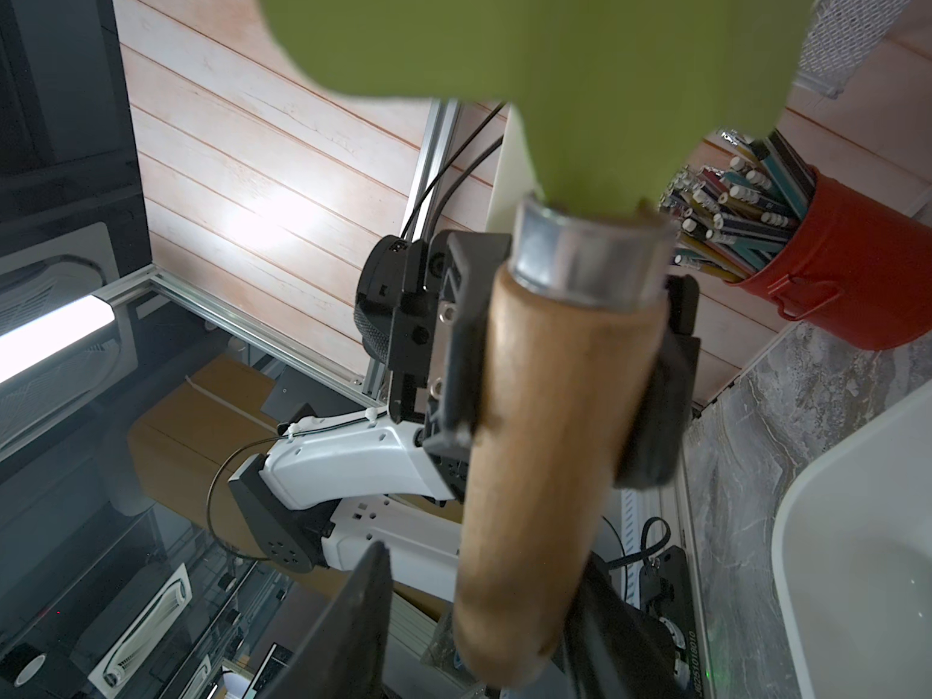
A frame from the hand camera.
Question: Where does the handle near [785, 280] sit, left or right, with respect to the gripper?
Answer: Right.

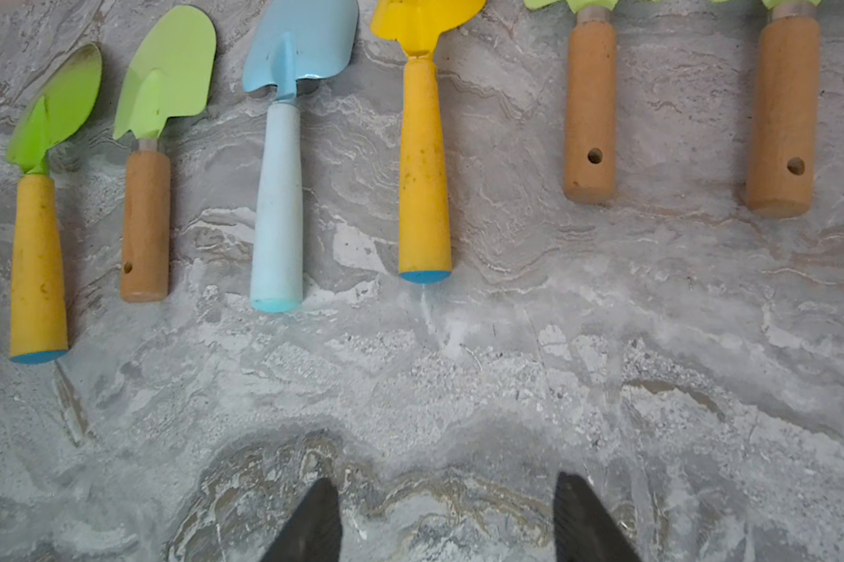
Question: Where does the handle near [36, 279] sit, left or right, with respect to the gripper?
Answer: Left.

